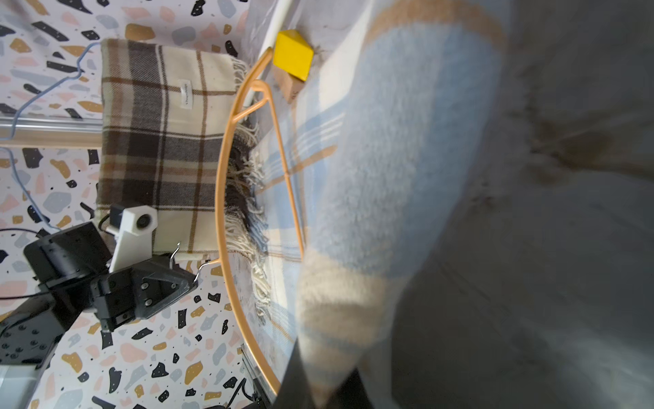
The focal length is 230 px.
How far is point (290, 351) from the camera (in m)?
0.307
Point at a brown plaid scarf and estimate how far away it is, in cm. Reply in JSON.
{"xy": [162, 138], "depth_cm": 43.8}
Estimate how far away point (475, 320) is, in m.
0.114
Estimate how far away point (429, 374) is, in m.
0.140
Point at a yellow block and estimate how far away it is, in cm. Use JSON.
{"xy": [294, 53], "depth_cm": 23.1}
